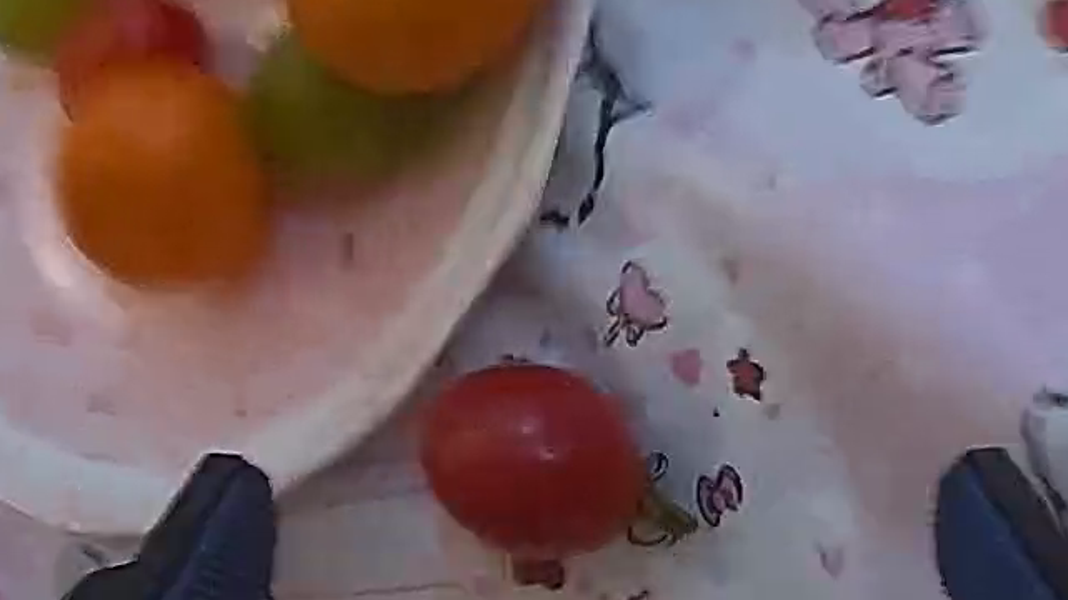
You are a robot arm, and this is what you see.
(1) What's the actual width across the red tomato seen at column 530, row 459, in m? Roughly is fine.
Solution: The true width of the red tomato seen at column 530, row 459 is 0.03 m.
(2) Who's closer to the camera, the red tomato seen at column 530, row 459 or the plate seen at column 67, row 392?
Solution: Of the red tomato seen at column 530, row 459 and the plate seen at column 67, row 392, the camera is closer to the red tomato.
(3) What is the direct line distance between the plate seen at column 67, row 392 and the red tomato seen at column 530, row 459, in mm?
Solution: Taking depth into account, the plate seen at column 67, row 392 and the red tomato seen at column 530, row 459 are 120 mm apart.
